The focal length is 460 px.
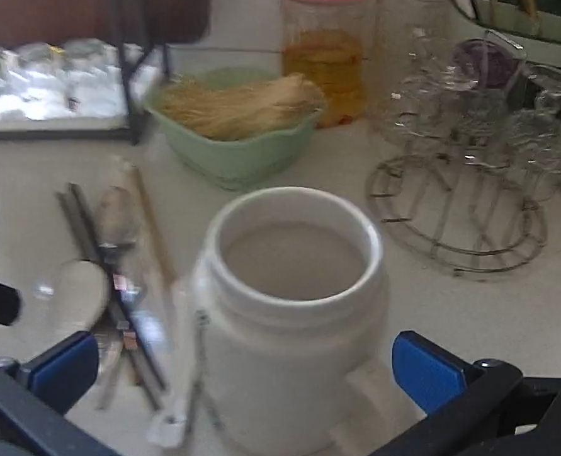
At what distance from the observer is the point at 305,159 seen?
0.455m

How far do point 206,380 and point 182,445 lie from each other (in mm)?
58

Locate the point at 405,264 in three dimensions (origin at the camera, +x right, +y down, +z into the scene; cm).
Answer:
(9.7, 2.8, 35.3)

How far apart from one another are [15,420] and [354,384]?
138mm

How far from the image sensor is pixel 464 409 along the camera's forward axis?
0.074 metres

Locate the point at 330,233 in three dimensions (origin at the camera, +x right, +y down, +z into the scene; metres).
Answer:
(0.022, 0.002, 0.202)

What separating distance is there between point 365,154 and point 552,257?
0.696ft

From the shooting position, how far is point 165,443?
228 mm

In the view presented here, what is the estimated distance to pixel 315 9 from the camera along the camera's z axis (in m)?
0.435

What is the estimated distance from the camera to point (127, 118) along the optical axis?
1.481ft

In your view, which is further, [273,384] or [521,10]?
[521,10]

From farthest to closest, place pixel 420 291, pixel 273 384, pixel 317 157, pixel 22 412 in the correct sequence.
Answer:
1. pixel 317 157
2. pixel 420 291
3. pixel 273 384
4. pixel 22 412

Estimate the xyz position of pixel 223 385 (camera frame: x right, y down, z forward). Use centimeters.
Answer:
(-2.4, 6.9, 19.6)

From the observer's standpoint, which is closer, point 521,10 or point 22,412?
point 22,412

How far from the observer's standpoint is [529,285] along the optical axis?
0.339 meters

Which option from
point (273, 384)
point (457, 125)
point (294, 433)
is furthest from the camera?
point (457, 125)

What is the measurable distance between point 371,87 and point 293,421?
40.5 cm

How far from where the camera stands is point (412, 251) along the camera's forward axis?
36.3 centimetres

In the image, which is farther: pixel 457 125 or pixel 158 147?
pixel 158 147

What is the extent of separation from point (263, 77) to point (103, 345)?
0.313 metres

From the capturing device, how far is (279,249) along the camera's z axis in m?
0.207

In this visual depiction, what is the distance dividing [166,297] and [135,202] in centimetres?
11.3

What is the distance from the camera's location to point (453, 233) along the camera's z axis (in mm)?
379
